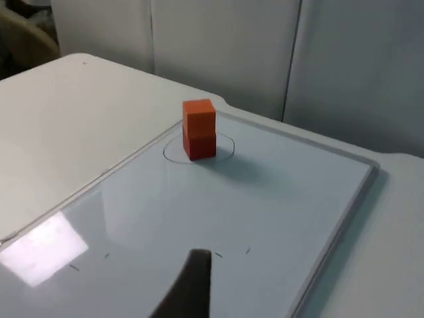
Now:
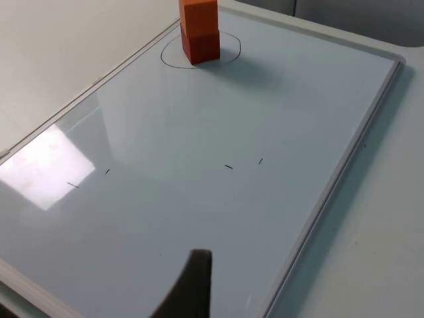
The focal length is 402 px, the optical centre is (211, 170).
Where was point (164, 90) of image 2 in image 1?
[164, 182]
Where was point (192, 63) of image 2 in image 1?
[191, 159]
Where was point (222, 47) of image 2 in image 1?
[218, 146]
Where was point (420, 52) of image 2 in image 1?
[394, 158]
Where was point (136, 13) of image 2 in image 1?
[143, 114]
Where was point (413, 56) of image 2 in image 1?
[387, 161]
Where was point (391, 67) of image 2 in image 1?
[367, 171]
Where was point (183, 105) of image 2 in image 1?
[180, 196]
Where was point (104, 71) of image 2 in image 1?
[111, 163]
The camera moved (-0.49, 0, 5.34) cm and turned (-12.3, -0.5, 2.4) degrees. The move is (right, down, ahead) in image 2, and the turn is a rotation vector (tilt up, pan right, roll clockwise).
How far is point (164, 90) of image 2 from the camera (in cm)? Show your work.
In image 1: (164, 182)
Lens distortion: small
With the camera's turn undone = (164, 182) rotated by (12.3, 0.5, -2.4) degrees = (166, 97)
Parallax in y = 97 - 90 = 7 px, too small to triangulate
Depth by eye ≈ 60.6 cm
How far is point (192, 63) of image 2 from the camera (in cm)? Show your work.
In image 1: (191, 159)
Lens distortion: small
With the camera's turn undone = (191, 159) rotated by (12.3, 0.5, -2.4) degrees = (192, 72)
Parallax in y = 72 - 63 = 9 px, too small to triangulate
Depth by eye ≈ 64.7 cm
